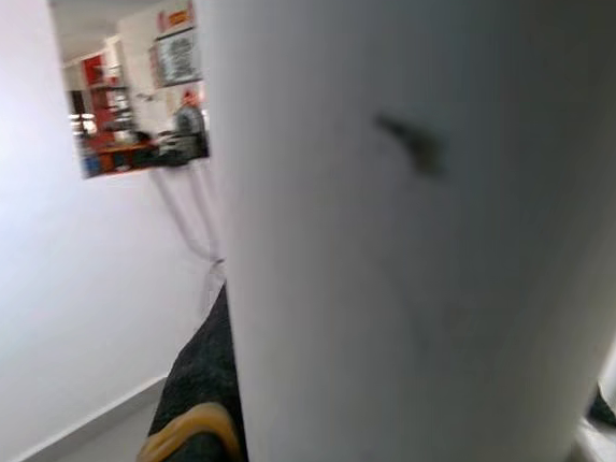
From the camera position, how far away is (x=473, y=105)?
4.2cm

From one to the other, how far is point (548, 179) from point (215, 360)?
54mm

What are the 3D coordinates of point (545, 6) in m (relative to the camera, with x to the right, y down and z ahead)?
(0.021, -0.020, 0.038)

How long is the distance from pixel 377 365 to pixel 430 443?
0.01 metres

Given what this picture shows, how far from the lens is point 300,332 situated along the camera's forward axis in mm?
56

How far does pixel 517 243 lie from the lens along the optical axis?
4.6 cm

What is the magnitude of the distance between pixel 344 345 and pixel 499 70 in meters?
0.04

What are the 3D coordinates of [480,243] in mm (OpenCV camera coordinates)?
(19, 1, 46)

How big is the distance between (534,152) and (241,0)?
35 millimetres

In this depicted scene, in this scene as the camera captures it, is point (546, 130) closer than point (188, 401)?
Yes

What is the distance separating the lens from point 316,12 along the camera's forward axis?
0.142 feet

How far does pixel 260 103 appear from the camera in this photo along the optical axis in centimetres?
5.0

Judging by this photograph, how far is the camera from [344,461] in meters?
0.06

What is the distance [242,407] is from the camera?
0.222 feet

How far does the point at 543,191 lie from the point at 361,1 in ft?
0.09

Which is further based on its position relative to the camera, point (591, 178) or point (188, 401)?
point (188, 401)

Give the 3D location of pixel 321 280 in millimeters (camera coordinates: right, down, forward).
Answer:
(2, 6, 53)

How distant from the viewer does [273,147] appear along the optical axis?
1.99 inches

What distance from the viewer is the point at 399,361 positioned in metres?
0.05
